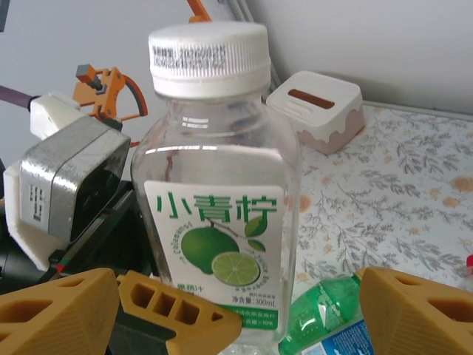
Dragging both straight at the camera, does the green bottle @ x=329, y=305 reach it after the lime-label bottle @ x=216, y=168?
[a] no [b] yes
b
Which way should the green bottle @ x=329, y=305 be pushed to move it toward the nearest side edge of the photo, left or right?
[a] left [b] right
b
To drag the green bottle @ x=329, y=305 away from the lime-label bottle @ x=216, y=168, should I pull it leftward in the picture?
[a] yes [b] no
b
If each object's y is its pixel distance from the top edge of the image, which is nearer zero, the green bottle @ x=329, y=305 or the lime-label bottle @ x=216, y=168?
[a] the green bottle [b] the lime-label bottle
b
If you spun the picture half a turn, which of the green bottle @ x=329, y=305 or the lime-label bottle @ x=216, y=168 would sit lower in the frame?
[a] the lime-label bottle [b] the green bottle
a
